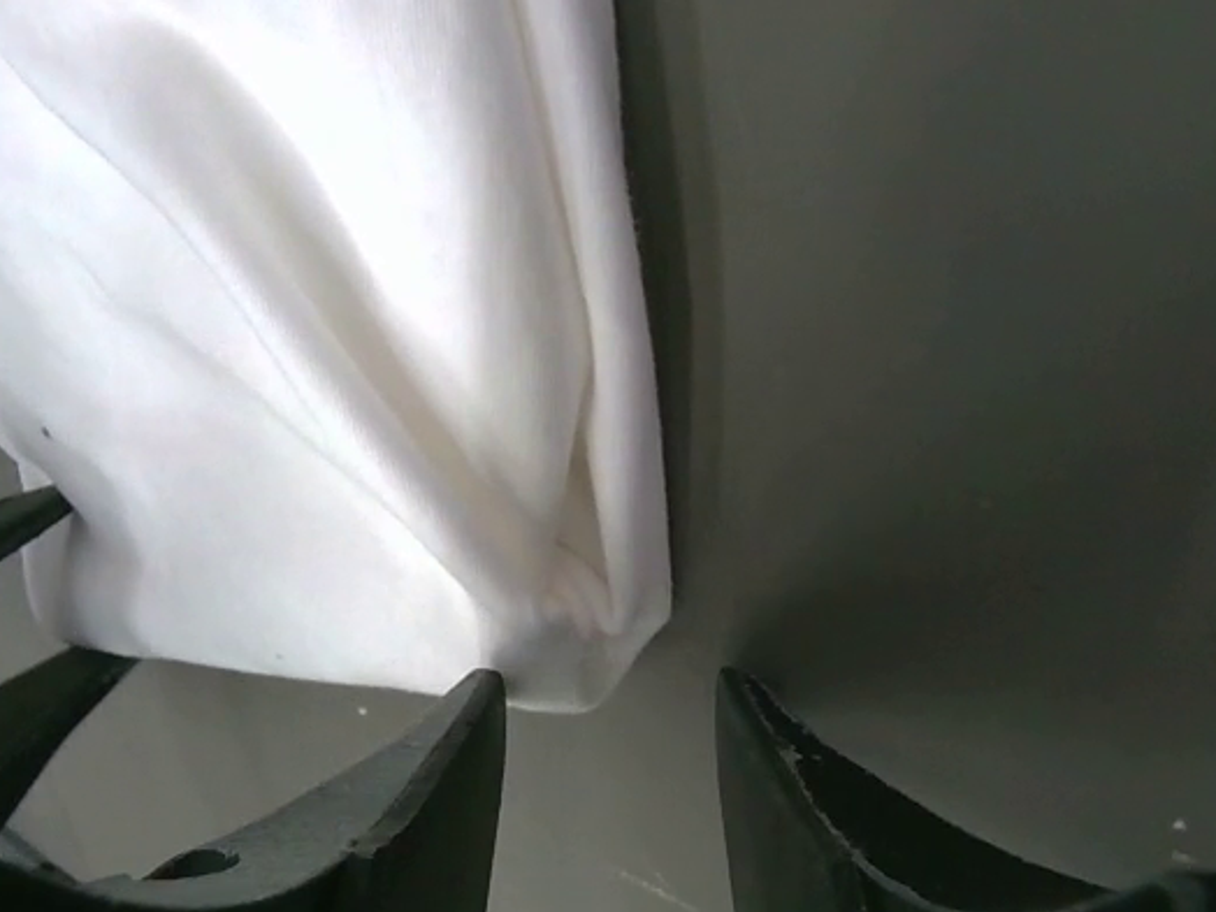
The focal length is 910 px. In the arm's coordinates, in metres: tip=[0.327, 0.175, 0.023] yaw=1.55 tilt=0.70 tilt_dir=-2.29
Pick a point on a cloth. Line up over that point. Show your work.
Cloth: at (274, 272)
Where the gripper would land: (612, 686)
Gap right in the picture ≈ -0.050 m
Gap up in the picture ≈ 0.063 m
Picture right, in the arm's axes = (cos(yaw), sin(yaw)) = (cos(1.55), sin(1.55)) = (0.021, 1.000)
Picture up, in the arm's axes = (-sin(yaw), cos(yaw)) = (-1.000, 0.021)
Move = gap right × picture right + gap up × picture up = -0.050 × (0.021, 1.000) + 0.063 × (-1.000, 0.021) = (-0.064, -0.049) m
Goal = tip + move = (0.327, 0.175) + (-0.064, -0.049) = (0.263, 0.126) m
Distance to move = √((-0.064)² + (-0.049)²) = 0.081 m
Lined up before the move (within 0.02 m)? 0.081 ≥ 0.02, so no
